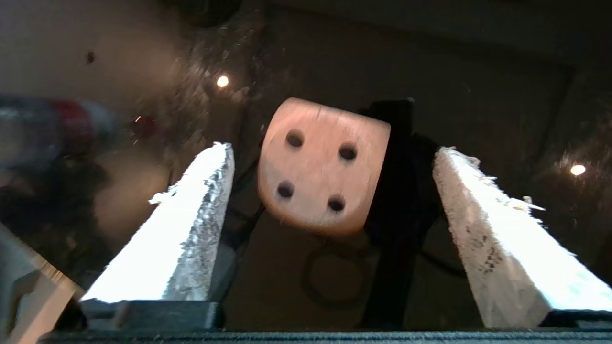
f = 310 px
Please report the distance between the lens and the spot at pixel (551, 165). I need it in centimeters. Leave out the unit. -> 15.6
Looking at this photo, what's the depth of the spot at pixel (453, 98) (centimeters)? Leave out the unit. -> 16.4
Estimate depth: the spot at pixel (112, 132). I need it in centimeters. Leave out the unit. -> 21.4
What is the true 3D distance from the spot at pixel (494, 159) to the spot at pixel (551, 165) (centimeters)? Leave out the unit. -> 2.7
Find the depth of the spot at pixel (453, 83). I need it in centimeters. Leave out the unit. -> 16.3
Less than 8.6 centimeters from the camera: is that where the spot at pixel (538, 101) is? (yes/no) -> no
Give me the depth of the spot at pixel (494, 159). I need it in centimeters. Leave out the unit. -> 16.2
